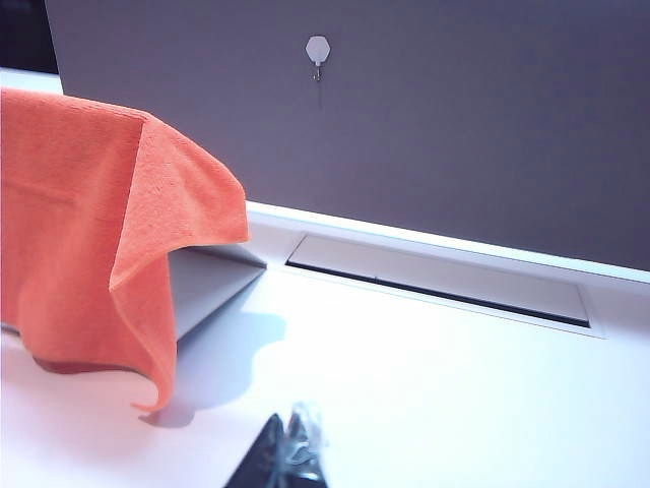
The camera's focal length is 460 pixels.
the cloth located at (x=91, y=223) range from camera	37.0 cm
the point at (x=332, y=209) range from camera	69.1 cm
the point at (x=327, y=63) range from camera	59.7 cm
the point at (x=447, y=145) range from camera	60.3 cm
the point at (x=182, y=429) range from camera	37.0 cm
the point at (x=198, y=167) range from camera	35.4 cm
